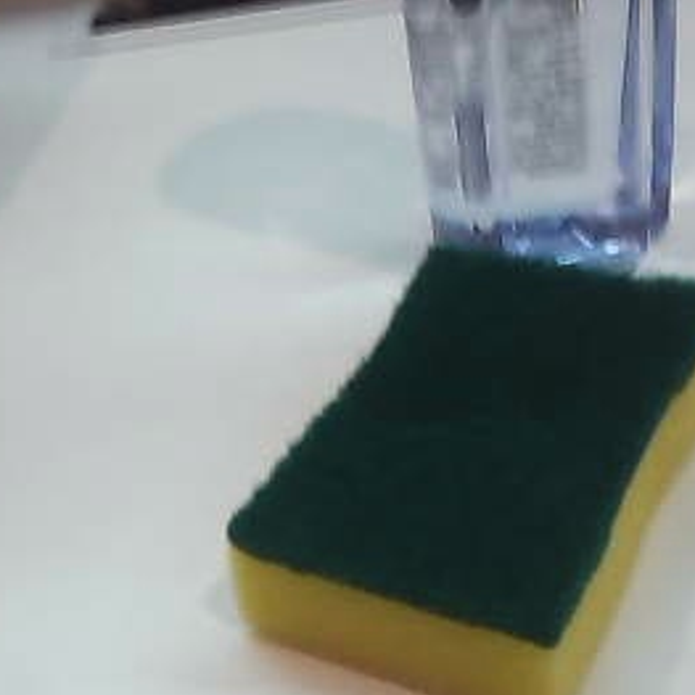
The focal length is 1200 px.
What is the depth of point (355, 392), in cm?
26.1
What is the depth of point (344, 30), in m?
0.457
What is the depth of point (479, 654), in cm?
21.8
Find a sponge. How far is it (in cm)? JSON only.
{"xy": [442, 537], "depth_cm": 22.7}
